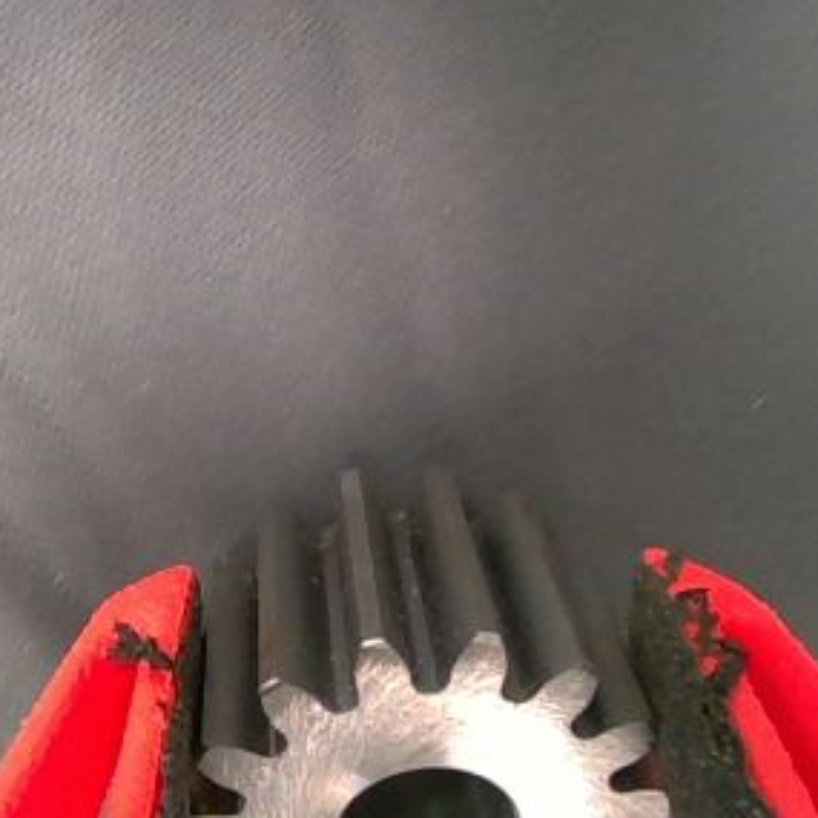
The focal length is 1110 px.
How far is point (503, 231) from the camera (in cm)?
10.7
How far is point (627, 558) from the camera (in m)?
0.12
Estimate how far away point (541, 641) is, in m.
0.09
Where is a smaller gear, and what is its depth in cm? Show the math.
Pixel: (409, 779)
Endpoints: (202, 721), (646, 749)
Apparent size = √((646 − 202)² + (749 − 721)²) = 445 px
Real size ≈ 3.4 cm
Distance from the camera = focal length × real size ÷ apparent size = 1110 × 3.4 ÷ 445 = 8.5 cm
